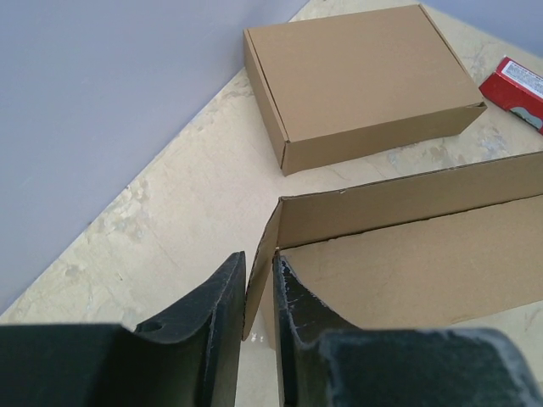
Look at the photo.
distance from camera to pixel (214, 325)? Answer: 7.4 centimetres
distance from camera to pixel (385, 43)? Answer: 43.1 centimetres
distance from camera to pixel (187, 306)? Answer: 8.7 centimetres
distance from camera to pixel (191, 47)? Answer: 36.6 centimetres
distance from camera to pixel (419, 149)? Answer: 44.4 centimetres
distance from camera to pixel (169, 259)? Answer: 36.0 centimetres
